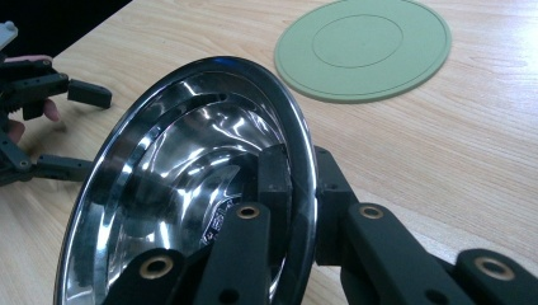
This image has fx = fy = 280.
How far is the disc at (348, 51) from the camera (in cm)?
25.2
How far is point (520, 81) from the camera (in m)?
0.201
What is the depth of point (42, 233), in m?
0.232
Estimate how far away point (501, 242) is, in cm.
14.8
